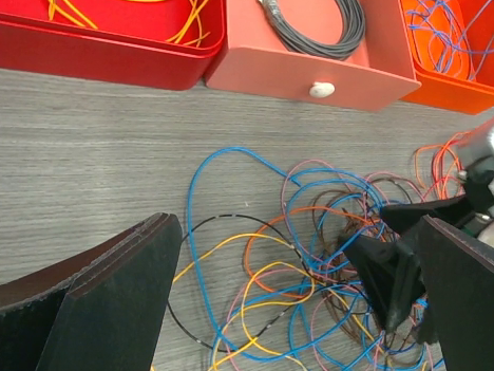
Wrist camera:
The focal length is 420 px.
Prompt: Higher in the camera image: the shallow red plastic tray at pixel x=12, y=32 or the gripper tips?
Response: the shallow red plastic tray at pixel x=12, y=32

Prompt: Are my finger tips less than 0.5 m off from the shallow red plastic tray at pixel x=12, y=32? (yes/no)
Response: yes

